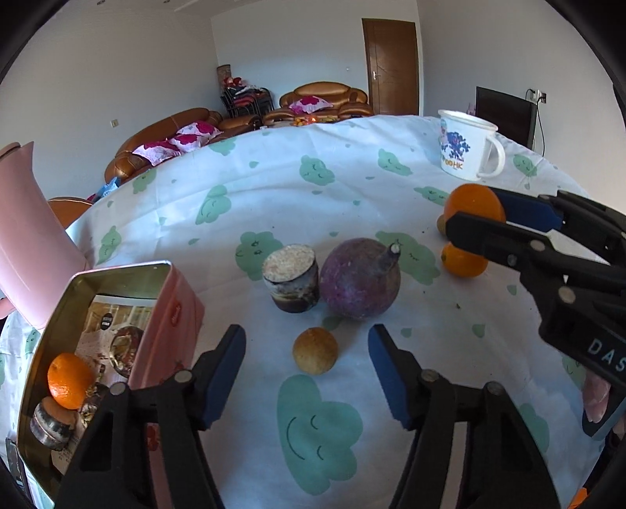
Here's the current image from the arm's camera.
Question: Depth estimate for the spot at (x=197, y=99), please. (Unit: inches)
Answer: 107.8in

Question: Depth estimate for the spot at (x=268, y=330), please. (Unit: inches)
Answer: 6.0in

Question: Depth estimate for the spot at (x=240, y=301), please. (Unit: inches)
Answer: 6.8in

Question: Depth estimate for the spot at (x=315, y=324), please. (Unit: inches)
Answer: 6.0in

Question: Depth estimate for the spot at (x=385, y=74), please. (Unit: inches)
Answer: 111.4in

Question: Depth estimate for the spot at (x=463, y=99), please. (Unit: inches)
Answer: 73.3in

